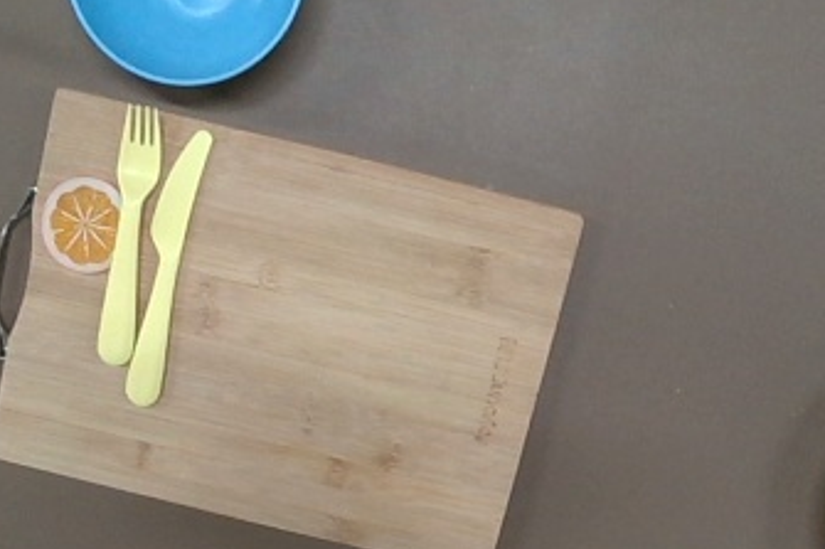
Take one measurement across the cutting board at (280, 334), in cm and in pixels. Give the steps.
Physical size ≈ 32.1 cm
Endpoints: (28, 271), (535, 398)
Size in the image = sqrt((535 - 28)^2 + (398 - 271)^2) = 523 px
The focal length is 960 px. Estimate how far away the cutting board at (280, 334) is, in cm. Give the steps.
Depth = focal length * physical size / size in the image = 960 * 32.1 / 523 = 58.9 cm
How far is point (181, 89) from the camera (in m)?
0.583
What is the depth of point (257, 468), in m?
0.600
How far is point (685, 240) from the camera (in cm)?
59.0
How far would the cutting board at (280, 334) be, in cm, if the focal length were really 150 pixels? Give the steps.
Depth = focal length * physical size / size in the image = 150 * 32.1 / 523 = 9.2 cm
